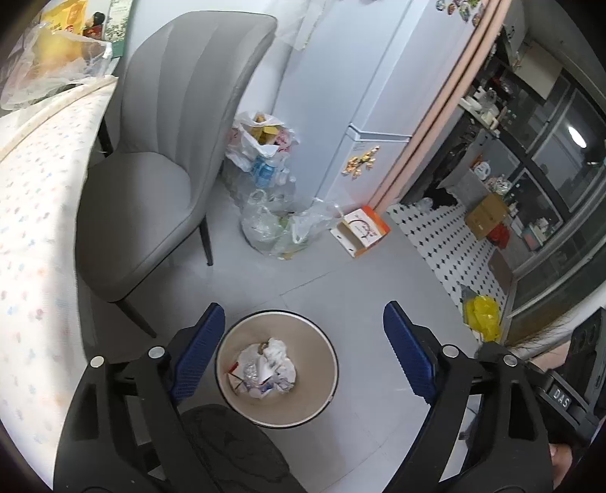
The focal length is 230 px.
<question>Which lies at a shorter distance from the camera: the round beige bin at (322, 364) or the fridge at (341, 95)?
a) the round beige bin
b) the fridge</question>
<answer>a) the round beige bin</answer>
<question>If you measured from the camera, would the grey chair at (152, 182) or the surface at (364, 246) be closer?
a) the grey chair at (152, 182)
b) the surface at (364, 246)</question>
<answer>a) the grey chair at (152, 182)</answer>
<question>Compared to the surface at (233, 128), how much farther from the lens is the surface at (472, 238)?
a) 39.4 centimetres
b) 86.4 centimetres
c) 18.0 centimetres
d) 8.2 centimetres</question>
<answer>b) 86.4 centimetres</answer>
<question>How far is the surface at (311, 142) from me, looking through this camera?
a) 8.9 centimetres
b) 19.5 centimetres
c) 93.2 centimetres
d) 42.6 centimetres</question>
<answer>c) 93.2 centimetres</answer>
<question>Give the 3D distance separating the round beige bin at (322, 364) and the grey chair at (152, 182).
a) 62.5 centimetres
b) 321.5 centimetres
c) 186.3 centimetres
d) 107.9 centimetres</question>
<answer>a) 62.5 centimetres</answer>
<question>What is the direct line distance between the fridge at (341, 95) and the surface at (311, 142)?
a) 46.1 centimetres
b) 14.4 centimetres
c) 25.8 centimetres</question>
<answer>c) 25.8 centimetres</answer>
<question>Please tell me the depth of the surface at (160, 261) as seen from the camera.
a) 30.7 centimetres
b) 45.0 centimetres</question>
<answer>b) 45.0 centimetres</answer>
<question>Tell me which of the surface at (451, 183) and the surface at (447, 110) sits nearer to the lens.
a) the surface at (451, 183)
b) the surface at (447, 110)</question>
<answer>b) the surface at (447, 110)</answer>
